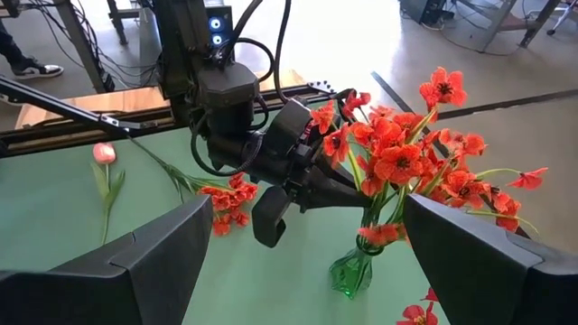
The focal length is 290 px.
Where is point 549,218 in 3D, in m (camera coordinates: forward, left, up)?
(1.624, -1.466, -0.329)

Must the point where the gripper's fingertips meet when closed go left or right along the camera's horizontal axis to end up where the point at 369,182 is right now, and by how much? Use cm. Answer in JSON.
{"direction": "right", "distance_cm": 6.3}

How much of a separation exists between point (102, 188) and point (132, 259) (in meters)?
0.568

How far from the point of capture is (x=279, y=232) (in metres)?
0.302

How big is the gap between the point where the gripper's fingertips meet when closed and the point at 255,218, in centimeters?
18.1

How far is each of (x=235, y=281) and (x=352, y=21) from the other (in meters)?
3.192

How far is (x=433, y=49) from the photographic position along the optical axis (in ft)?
9.220

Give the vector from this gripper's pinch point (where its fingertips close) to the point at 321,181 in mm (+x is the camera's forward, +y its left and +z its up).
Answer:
(202, -25, -4)

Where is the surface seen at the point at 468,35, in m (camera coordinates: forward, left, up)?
(2.971, -1.848, 1.266)

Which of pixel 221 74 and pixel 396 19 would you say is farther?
pixel 396 19

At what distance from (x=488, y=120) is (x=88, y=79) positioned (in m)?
2.951

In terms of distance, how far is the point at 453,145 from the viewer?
0.265 meters

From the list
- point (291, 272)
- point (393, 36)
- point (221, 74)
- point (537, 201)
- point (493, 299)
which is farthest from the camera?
point (393, 36)

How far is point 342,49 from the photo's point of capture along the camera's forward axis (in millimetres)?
2666

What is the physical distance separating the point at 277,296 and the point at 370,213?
0.225m

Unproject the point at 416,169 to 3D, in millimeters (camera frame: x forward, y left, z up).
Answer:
(238, -105, -8)

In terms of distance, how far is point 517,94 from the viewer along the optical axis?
2.395 meters

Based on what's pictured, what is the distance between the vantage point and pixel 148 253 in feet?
0.214

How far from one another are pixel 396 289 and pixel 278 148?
32.3 centimetres

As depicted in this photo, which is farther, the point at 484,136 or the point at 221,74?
the point at 484,136

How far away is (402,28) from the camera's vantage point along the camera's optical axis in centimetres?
306.8

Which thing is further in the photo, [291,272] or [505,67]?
[505,67]

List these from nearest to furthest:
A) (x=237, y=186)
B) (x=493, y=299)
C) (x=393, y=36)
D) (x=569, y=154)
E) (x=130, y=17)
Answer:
(x=493, y=299), (x=237, y=186), (x=569, y=154), (x=130, y=17), (x=393, y=36)

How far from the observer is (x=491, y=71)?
259.7 cm

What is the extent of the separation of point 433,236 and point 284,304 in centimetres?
40.3

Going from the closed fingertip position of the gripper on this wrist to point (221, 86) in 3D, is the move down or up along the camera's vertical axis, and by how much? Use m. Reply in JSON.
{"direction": "up", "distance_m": 0.092}

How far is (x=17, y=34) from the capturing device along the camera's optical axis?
2.427 meters
